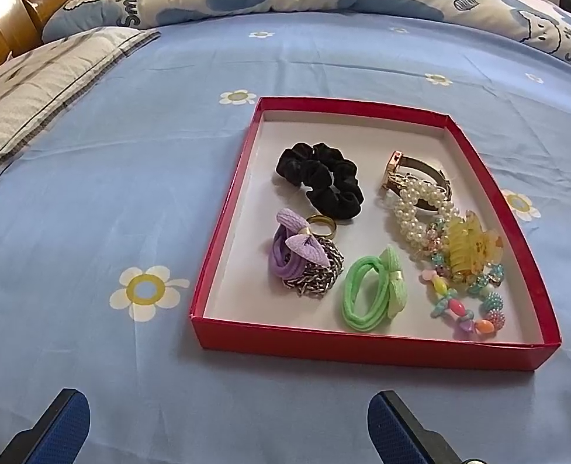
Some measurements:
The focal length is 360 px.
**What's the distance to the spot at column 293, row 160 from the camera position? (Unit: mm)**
292 mm

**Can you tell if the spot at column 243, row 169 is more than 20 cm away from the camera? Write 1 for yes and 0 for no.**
1

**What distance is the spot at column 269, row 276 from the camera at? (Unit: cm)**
22.5 cm

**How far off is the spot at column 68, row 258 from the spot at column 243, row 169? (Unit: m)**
0.154 m

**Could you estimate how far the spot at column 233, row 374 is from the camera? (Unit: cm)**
17.3 cm

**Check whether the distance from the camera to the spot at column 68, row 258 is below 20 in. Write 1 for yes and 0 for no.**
1

